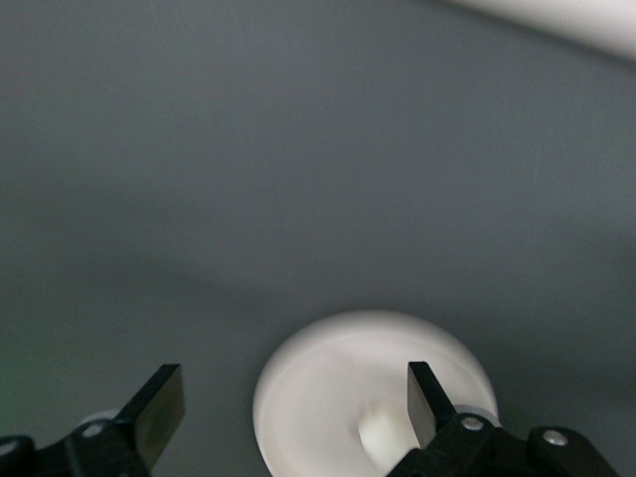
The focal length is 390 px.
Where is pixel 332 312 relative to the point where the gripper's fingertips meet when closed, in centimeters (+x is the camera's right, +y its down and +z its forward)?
(2.0, -0.3, 16.4)

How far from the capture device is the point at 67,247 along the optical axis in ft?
1.10

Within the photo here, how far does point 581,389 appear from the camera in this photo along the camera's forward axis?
0.32 m

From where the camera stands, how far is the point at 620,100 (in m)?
0.28

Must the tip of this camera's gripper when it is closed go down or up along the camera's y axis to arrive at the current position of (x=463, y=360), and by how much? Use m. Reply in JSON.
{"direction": "down", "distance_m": 0.033}

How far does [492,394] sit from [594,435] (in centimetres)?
10.0

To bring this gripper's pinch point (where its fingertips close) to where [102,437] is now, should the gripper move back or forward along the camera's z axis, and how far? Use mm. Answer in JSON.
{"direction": "back", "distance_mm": 60}

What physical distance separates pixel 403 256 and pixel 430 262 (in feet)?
0.07

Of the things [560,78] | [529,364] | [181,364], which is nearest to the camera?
[560,78]

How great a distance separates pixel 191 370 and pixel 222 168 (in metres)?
0.18

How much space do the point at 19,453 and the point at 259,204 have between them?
23.4 cm

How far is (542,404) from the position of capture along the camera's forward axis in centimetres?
32.8

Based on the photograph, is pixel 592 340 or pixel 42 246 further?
pixel 42 246

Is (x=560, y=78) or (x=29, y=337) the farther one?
(x=29, y=337)

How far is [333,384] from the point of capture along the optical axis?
330 millimetres

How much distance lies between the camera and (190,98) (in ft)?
0.99

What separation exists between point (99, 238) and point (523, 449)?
1.122 ft

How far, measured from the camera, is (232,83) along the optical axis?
0.30 meters

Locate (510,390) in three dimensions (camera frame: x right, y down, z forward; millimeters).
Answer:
(162, 126, 328)

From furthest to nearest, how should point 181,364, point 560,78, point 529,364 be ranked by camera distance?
point 181,364, point 529,364, point 560,78

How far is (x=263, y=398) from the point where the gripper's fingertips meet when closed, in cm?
18.3

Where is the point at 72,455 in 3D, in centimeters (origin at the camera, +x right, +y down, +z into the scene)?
(-6.4, 5.4, 9.8)

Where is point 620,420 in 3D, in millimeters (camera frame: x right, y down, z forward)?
(254, 151, 325)

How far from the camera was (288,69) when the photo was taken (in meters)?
0.29

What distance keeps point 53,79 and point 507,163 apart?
0.36 m

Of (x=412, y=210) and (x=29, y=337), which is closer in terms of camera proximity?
(x=412, y=210)

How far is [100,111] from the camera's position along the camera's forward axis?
31.0 cm
